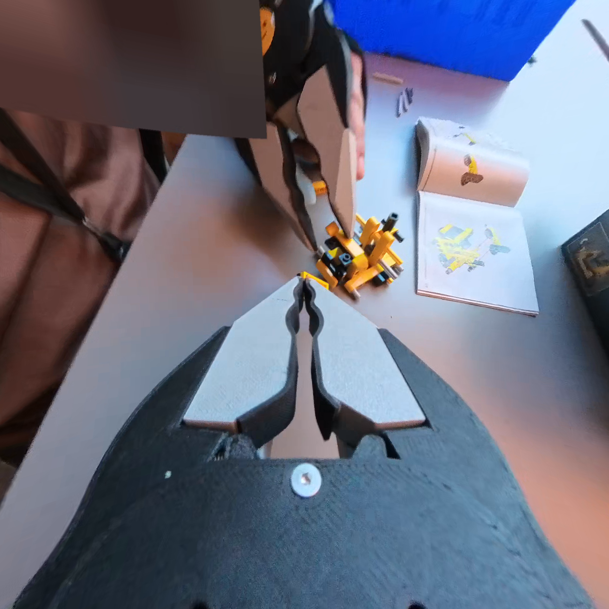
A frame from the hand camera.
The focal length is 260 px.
> Estimate the distance that separates the surface at <588, 6> and the open instruction booklet at <471, 257>.
I'd say 73.7 centimeters.
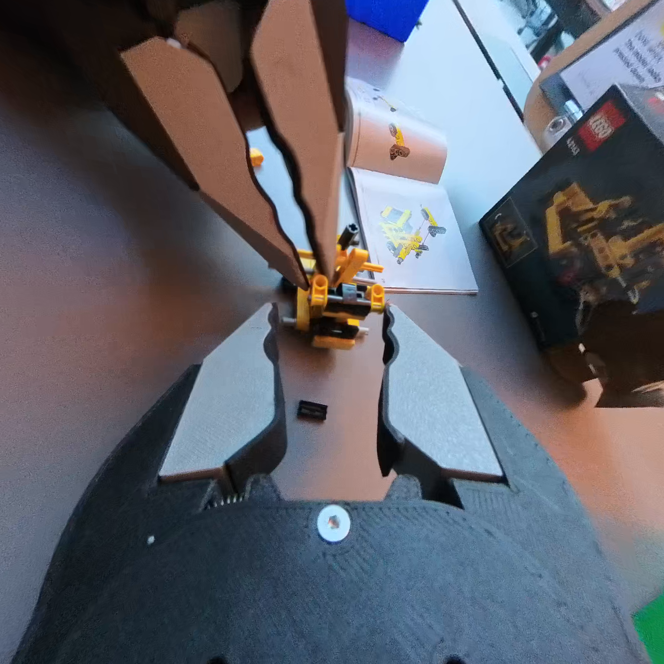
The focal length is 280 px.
> Estimate the distance that separates the open instruction booklet at <413, 230> and the model at <334, 309>.
I'd say 14.0 centimeters.
